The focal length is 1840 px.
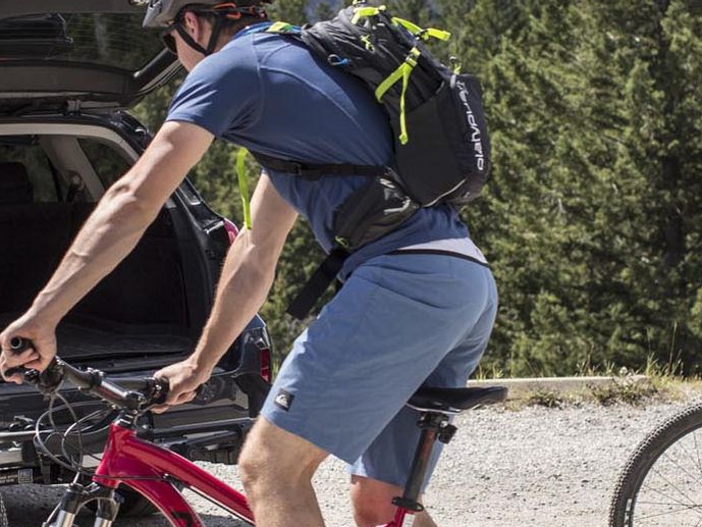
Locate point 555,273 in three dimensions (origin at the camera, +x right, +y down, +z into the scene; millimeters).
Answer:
(4285, 212, 38781)

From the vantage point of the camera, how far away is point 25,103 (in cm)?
712

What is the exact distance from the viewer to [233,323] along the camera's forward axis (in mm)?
3758

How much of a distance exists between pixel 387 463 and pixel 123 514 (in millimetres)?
3640

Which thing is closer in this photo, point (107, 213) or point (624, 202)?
point (107, 213)

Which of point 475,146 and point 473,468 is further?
point 473,468

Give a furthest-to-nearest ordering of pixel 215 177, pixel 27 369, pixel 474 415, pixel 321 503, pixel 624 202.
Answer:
pixel 215 177 → pixel 624 202 → pixel 474 415 → pixel 321 503 → pixel 27 369

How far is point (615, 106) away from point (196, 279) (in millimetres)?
32395

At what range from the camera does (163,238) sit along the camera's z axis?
7417 millimetres

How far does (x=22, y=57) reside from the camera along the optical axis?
22.3ft

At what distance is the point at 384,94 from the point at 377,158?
125 mm

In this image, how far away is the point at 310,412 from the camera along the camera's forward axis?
3478 millimetres

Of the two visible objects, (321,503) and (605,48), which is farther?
(605,48)

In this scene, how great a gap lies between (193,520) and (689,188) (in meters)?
35.8

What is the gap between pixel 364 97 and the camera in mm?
3608

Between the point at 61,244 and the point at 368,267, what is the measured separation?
435 centimetres

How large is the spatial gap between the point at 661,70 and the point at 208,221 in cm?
3309

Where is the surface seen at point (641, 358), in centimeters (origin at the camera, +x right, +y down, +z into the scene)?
(553, 180, 3537)

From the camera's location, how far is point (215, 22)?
384 centimetres

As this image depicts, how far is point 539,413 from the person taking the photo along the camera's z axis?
9.69 metres

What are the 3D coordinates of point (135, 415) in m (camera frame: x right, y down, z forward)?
(-0.42, 0.30, 3.59)

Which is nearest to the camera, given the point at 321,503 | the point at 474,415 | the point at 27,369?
the point at 27,369

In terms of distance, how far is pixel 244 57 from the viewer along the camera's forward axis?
3.51 m
